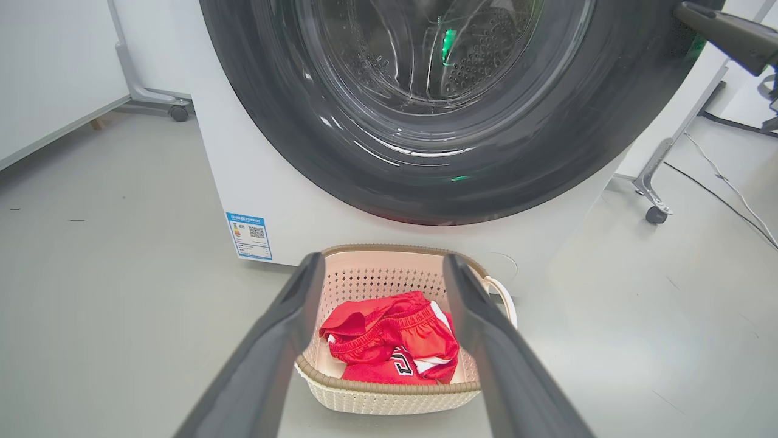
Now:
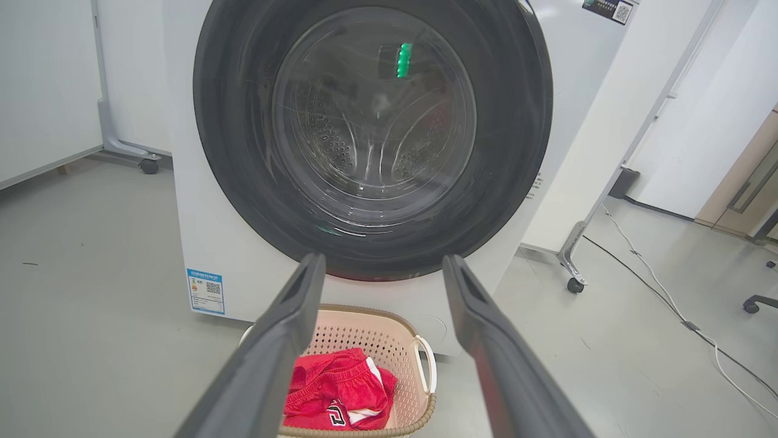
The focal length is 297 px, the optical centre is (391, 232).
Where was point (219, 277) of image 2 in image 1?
[261, 220]
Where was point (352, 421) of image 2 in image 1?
[420, 370]
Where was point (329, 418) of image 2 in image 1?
[394, 366]
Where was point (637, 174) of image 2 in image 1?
[723, 85]
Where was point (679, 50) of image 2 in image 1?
out of view
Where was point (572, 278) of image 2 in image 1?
[653, 207]
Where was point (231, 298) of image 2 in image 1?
[278, 243]
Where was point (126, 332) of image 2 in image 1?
[177, 283]
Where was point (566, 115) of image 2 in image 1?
out of view
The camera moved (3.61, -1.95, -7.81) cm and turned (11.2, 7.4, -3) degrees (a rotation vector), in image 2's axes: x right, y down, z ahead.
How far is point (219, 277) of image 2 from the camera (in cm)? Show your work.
Same point in image 1: (261, 220)
Lens distortion: small
Without the rotation = (261, 220) rotated by (-11.2, -7.4, 3) degrees = (210, 271)
Parallax in x = 210 − 219 = -9 px, too small to triangulate
Depth by eye ≈ 54.5 cm
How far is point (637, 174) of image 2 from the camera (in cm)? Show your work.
Same point in image 1: (723, 85)
Lens distortion: too large to triangulate
Depth by eye ≈ 259.8 cm
